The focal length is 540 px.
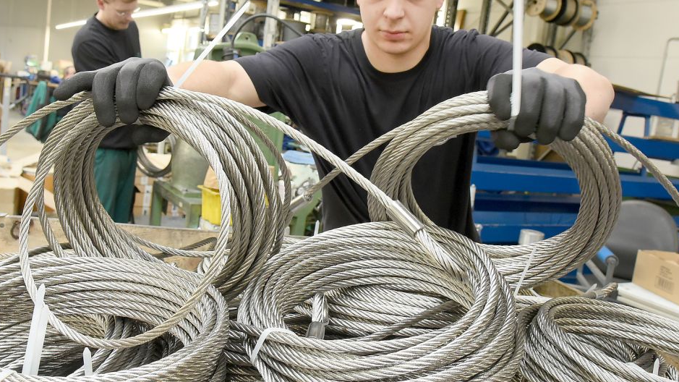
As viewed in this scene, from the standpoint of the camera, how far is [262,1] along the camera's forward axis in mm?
4835

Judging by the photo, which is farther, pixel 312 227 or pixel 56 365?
pixel 312 227

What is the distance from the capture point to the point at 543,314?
0.94 meters

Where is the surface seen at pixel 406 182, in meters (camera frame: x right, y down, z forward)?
(0.14, -0.02, 1.16)

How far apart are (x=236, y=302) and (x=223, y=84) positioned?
608mm

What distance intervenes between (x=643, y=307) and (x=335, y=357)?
1.93m

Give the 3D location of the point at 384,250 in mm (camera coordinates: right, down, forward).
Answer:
(87, 116, 1046)

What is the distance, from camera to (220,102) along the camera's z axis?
2.75 ft

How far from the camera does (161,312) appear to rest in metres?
0.82

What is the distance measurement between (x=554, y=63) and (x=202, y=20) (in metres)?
3.58

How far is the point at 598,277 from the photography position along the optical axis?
2196 millimetres

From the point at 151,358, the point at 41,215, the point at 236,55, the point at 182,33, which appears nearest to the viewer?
the point at 151,358

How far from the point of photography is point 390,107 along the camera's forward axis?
1448mm

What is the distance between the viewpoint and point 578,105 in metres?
0.83

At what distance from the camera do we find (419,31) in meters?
1.32

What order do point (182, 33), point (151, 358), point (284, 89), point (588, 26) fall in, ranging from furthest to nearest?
point (182, 33)
point (588, 26)
point (284, 89)
point (151, 358)

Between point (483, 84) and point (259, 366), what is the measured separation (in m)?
1.01

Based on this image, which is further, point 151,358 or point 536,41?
point 536,41

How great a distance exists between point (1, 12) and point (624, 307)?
16243 millimetres

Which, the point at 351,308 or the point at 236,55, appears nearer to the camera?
the point at 351,308

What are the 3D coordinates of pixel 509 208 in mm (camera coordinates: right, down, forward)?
(1097, 110, 3485)

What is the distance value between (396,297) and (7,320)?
664 millimetres

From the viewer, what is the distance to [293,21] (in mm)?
4781
